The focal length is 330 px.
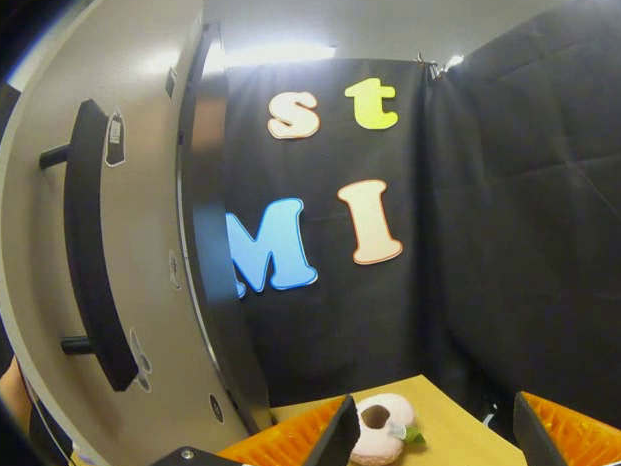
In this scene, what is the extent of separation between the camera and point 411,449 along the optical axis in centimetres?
47.0

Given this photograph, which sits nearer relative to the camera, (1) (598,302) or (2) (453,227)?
(1) (598,302)

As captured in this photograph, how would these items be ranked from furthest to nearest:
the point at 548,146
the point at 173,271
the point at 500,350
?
the point at 500,350
the point at 548,146
the point at 173,271

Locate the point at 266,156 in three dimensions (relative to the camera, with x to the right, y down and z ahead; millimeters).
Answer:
(-156, -275, 1012)

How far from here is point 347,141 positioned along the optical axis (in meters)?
1.030

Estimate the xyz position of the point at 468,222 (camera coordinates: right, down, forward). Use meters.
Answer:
(0.458, -0.040, 0.850)

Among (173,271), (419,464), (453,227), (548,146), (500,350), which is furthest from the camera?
(453,227)

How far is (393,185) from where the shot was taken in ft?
3.237

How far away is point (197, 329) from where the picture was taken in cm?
36.6

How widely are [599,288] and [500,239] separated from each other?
317 mm

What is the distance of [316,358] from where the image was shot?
34.85 inches

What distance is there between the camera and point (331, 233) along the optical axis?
95.0cm

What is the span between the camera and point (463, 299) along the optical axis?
851 mm

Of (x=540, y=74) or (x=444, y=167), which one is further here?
(x=444, y=167)

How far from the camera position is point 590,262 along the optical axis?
0.473 m

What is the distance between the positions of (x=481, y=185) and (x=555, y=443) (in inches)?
34.49

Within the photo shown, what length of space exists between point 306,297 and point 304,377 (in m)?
0.276

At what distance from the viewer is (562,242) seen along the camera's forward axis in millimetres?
545

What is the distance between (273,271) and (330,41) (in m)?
2.392

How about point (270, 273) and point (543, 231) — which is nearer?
point (543, 231)

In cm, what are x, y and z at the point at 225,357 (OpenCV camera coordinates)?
(-12.5, 17.5, 38.6)

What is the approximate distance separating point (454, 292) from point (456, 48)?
2.502 m

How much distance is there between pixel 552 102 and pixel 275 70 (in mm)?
978
